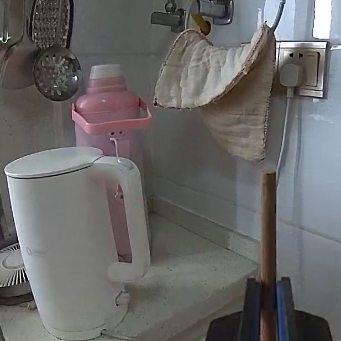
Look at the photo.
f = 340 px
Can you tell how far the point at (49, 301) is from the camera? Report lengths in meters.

0.436 meters.

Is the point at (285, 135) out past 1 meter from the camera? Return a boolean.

False

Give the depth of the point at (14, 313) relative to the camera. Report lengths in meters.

0.510 meters.

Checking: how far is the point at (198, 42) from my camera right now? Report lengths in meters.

0.532 meters.

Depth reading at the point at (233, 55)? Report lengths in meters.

0.473 meters.

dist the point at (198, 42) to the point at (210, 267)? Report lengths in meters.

0.397 meters.

